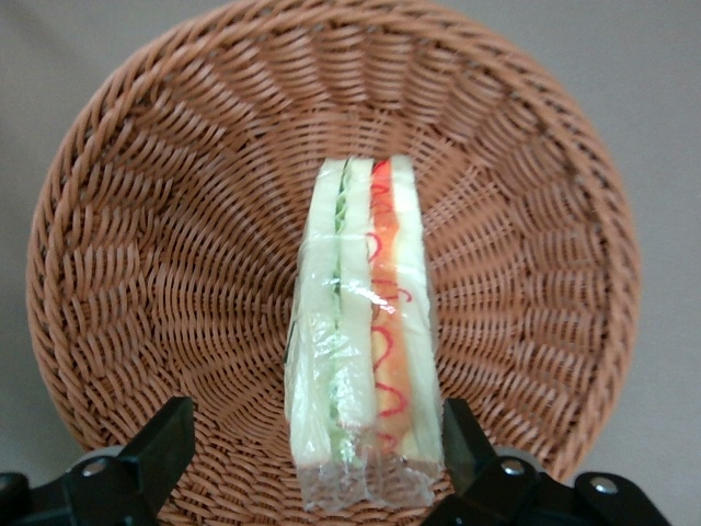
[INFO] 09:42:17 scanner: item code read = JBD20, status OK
What is the true 3D distance from the wrapped sandwich at x=366, y=341 to the basket at x=144, y=275 (cm)?

15.6

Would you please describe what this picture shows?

A plastic-wrapped sandwich with white bread and green and orange layers lies in a round brown woven basket on a grey surface, with two black gripper fingers at the bottom edge.

The basket at x=144, y=275 is less than 40cm from camera, true?

Yes.

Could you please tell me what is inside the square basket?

The basket is actually round, and it holds a sandwich in clear plastic wrapping.

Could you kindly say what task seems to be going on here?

The gripper seems to be either picking up a wrapped item from a woven container or placing it there.

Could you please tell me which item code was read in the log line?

The item code read was JBD20.

